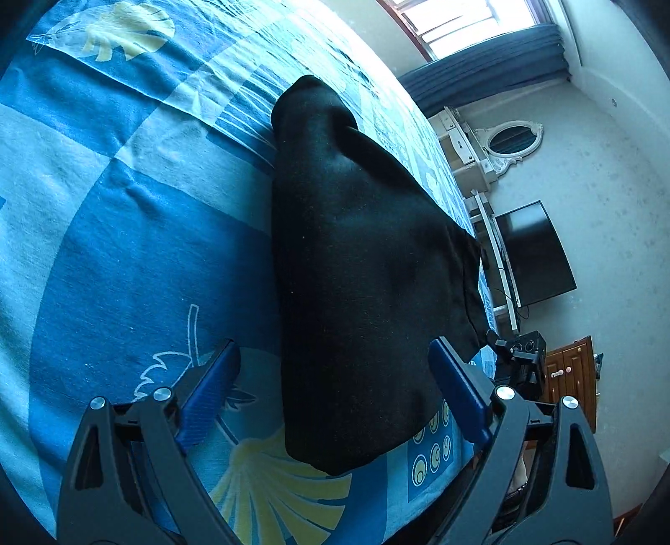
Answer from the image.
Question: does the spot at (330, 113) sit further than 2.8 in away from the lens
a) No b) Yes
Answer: b

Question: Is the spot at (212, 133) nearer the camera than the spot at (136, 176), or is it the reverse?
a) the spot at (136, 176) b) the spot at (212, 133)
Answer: a

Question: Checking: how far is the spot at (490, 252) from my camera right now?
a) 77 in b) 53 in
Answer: a

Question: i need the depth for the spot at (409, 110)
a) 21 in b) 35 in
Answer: b

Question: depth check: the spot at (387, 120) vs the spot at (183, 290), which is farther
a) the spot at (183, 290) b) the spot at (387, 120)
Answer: b

